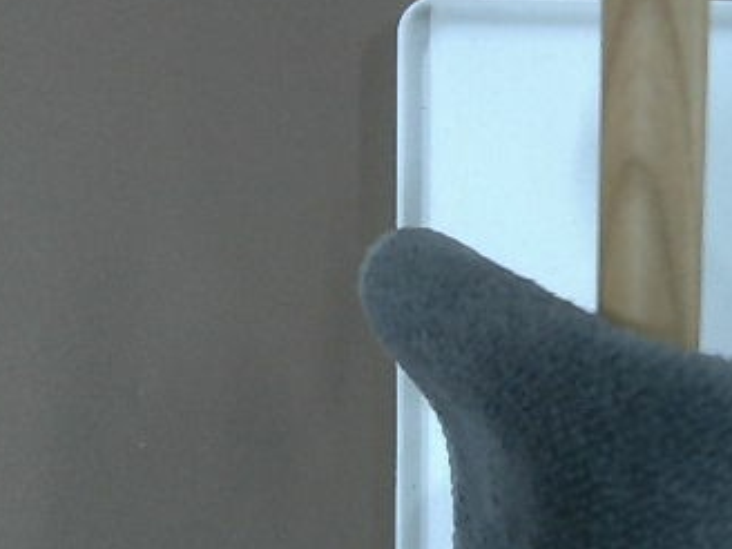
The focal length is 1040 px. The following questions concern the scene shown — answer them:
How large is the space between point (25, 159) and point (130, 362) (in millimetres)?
58

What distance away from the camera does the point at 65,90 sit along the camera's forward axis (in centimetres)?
27.2

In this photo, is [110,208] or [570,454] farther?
[110,208]

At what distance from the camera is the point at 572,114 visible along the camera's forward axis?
0.868 feet

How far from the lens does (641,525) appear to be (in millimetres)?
124

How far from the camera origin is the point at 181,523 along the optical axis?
0.29 meters

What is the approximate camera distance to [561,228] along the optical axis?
0.884 ft

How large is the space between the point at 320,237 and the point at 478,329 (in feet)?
0.47

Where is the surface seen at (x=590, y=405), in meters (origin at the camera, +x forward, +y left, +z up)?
(0.126, -0.027, -0.016)

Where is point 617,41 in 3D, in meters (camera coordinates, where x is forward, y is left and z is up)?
(0.136, -0.034, 0.031)

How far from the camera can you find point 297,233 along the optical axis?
0.903 ft

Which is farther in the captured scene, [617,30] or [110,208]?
[110,208]

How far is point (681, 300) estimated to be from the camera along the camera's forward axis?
13.8cm

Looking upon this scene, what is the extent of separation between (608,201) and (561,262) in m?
0.13

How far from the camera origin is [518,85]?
26.4 cm

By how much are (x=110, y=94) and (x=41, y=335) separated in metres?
0.07

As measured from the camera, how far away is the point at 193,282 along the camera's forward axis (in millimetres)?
278

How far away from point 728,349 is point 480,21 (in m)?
0.11

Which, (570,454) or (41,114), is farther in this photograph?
(41,114)

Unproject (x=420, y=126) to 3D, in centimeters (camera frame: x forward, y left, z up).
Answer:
(26.7, -1.4, 3.8)

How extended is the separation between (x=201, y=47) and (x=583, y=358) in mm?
171
